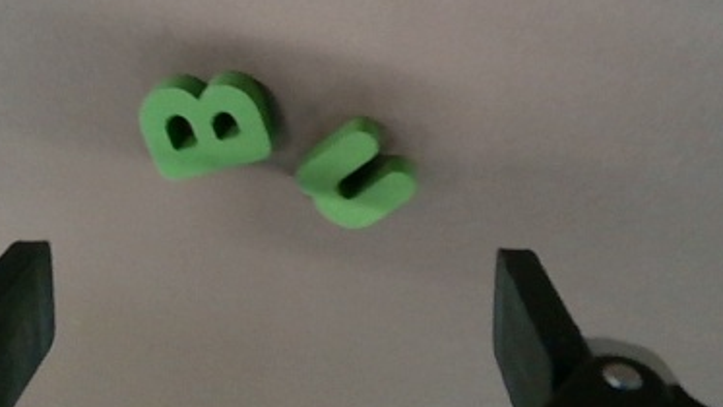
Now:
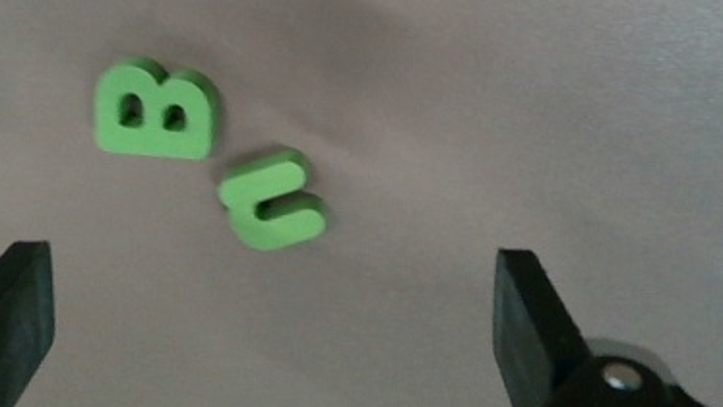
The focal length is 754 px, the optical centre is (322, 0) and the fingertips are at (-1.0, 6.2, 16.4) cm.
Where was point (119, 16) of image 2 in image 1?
[141, 44]
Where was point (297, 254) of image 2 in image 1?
[394, 224]
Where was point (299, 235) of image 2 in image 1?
[391, 203]
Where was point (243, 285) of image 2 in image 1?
[341, 271]
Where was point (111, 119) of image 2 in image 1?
[165, 146]
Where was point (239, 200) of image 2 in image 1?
[319, 185]
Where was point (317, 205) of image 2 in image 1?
[402, 166]
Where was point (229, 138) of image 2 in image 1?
[290, 127]
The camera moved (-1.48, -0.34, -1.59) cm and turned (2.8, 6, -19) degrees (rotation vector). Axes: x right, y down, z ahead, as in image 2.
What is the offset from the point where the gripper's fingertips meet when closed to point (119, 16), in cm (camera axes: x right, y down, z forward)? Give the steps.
Match in image 1: (141, 44)
Lens distortion: small
With the camera's turn undone = (141, 44) rotated by (-2.8, -6, 19) degrees = (45, 6)
Shift in x = 45 − 119 = -74 px
Pixels from centre = 45 − 322 = -277 px
Depth = (focal length × move right − pixels from centre × move ahead) ÷ shift = (754 × (-1.48) − (-277) × (-1.59)) ÷ (-74) = (-1115.92 − 440.43) ÷ (-74) = -1556.35 ÷ (-74) = 21.0 cm
Right of the camera = (x − centre x) × depth ÷ focal length = (119 − 322) × 21.0 ÷ 754 = -5.7 cm
Down from the camera = (y − centre y) × depth ÷ focal length = (16 − 0) × 21.0 ÷ 754 = 0.4 cm
From the fingertips = (right, down, depth) − fingertips = (-5.7, 0.4, 21.0) − (-1.0, 6.2, 16.4) = (-4.7, -5.8, 4.6) cm
Would closing now pinch that exact spot? no
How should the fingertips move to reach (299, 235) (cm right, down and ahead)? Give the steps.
Match in image 1: (391, 203)
Lens distortion: small
With the camera's turn undone = (391, 203) rotated by (-2.8, -6, 19) degrees = (237, 241)
Shift in x = 237 − 299 = -62 px
Pixels from centre = 237 − 322 = -85 px
Depth = (focal length × move right − pixels from centre × move ahead) ÷ shift = (754 × (-1.48) − (-85) × (-1.59)) ÷ (-62) = (-1115.92 − 135.15) ÷ (-62) = -1251.07 ÷ (-62) = 20.2 cm
Right of the camera = (x − centre x) × depth ÷ focal length = (299 − 322) × 20.2 ÷ 754 = -0.6 cm
Down from the camera = (y − centre y) × depth ÷ focal length = (235 − 0) × 20.2 ÷ 754 = 6.3 cm
From the fingertips = (right, down, depth) − fingertips = (-0.6, 6.3, 20.2) − (-1.0, 6.2, 16.4) = (0.4, 0.1, 3.8) cm
Would closing now pinch that exact spot? no
